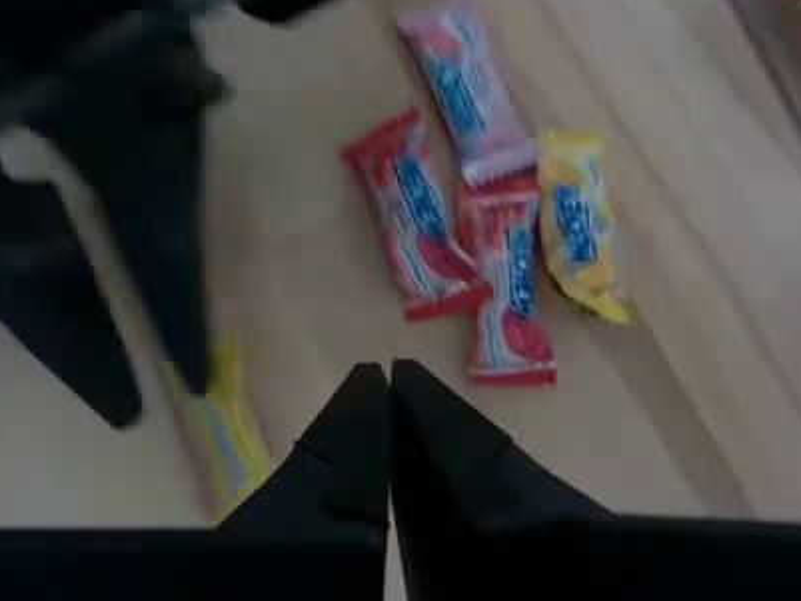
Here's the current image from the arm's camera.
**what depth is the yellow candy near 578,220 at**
7.3 inches

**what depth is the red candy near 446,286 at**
7.6 inches

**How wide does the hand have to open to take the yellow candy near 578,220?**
0.8 inches

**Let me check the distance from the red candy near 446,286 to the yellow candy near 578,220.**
1.6 inches

